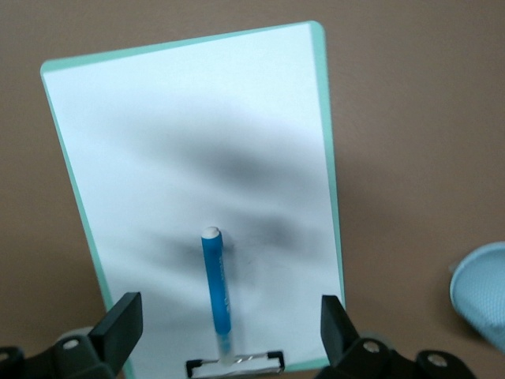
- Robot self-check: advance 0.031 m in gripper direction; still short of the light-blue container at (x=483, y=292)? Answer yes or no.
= yes
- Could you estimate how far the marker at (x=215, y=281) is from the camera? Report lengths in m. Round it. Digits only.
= 0.26
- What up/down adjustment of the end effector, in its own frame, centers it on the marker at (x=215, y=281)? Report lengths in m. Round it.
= down by 0.03
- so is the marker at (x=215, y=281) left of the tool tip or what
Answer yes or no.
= yes
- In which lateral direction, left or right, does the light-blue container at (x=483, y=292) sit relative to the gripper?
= right
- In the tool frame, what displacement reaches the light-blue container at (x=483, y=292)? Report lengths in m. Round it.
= right by 0.19, down by 0.03 and forward by 0.07
